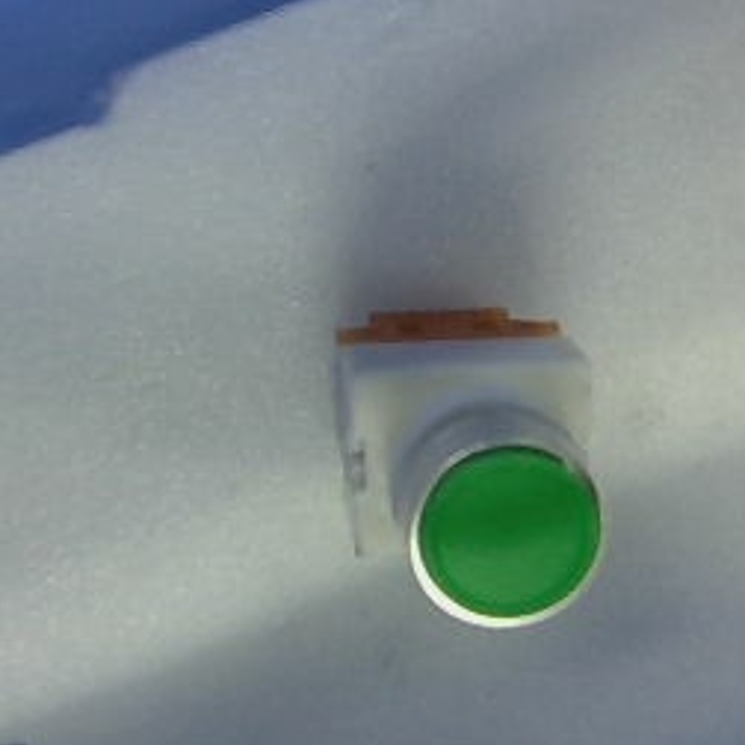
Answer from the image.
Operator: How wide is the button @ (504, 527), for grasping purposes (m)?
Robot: 0.028 m
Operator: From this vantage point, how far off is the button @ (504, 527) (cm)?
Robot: 20.5 cm
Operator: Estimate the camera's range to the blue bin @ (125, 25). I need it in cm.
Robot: 11.5 cm
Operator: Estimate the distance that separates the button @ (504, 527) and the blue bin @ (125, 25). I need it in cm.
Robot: 11.6 cm
